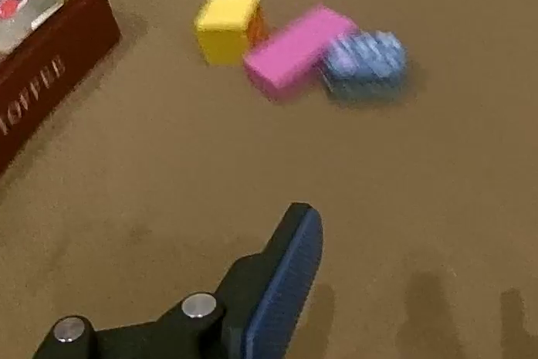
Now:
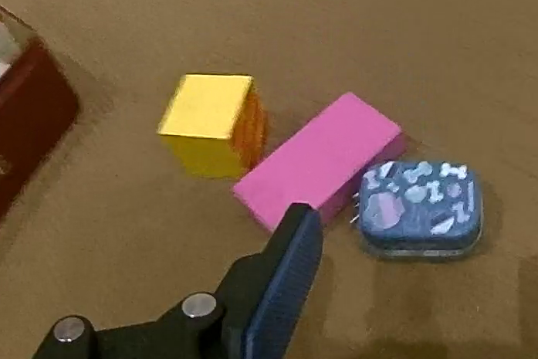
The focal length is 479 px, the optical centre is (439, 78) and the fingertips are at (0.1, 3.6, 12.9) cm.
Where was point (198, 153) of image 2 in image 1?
[220, 45]
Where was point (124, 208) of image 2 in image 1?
[158, 91]
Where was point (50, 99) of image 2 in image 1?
[101, 23]
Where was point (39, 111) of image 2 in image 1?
[92, 31]
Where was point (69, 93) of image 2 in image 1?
[113, 21]
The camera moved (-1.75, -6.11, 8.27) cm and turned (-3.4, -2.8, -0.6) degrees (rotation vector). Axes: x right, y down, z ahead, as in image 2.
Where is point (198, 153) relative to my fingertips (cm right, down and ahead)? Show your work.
Same point in image 1: (220, 45)
Lens distortion: too large to triangulate
Depth ~ 16.3 cm
Right of the camera ~ -9.1 cm
Down from the camera ~ 2.8 cm
Offset = (right, down, depth) - fingertips = (-9.1, 2.8, 16.3) - (0.1, 3.6, 12.9) = (-9.2, -0.8, 3.4) cm
Between the fingers? no
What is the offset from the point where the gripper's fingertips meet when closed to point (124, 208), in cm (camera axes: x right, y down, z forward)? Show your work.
Same point in image 1: (158, 91)
Lens distortion: too large to triangulate
Depth ~ 15.9 cm
Right of the camera ~ -12.8 cm
Down from the camera ~ 5.3 cm
Offset = (right, down, depth) - fingertips = (-12.8, 5.3, 15.9) - (0.1, 3.6, 12.9) = (-12.9, 1.7, 3.0) cm
Between the fingers? no
